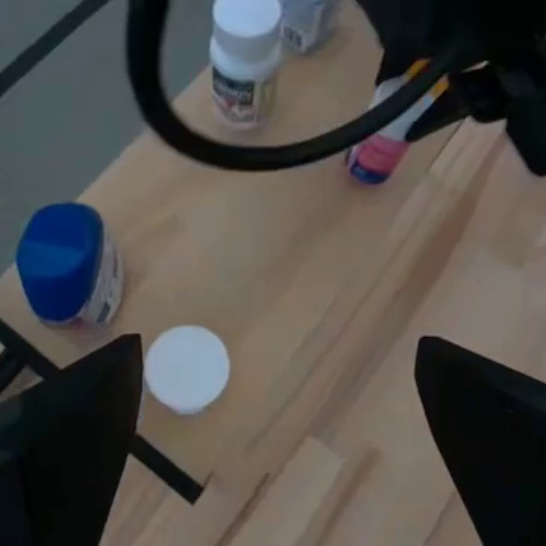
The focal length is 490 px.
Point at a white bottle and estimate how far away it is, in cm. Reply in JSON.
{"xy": [246, 44], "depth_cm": 31.0}
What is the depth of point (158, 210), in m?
0.36
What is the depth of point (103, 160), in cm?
149.5
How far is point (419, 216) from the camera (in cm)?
53.5
